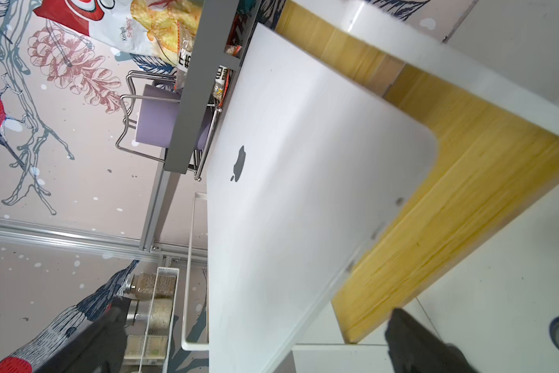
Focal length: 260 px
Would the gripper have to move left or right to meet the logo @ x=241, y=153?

Left

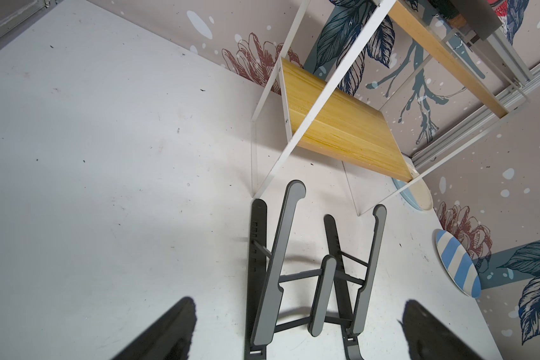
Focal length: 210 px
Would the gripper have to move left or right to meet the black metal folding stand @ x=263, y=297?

Left

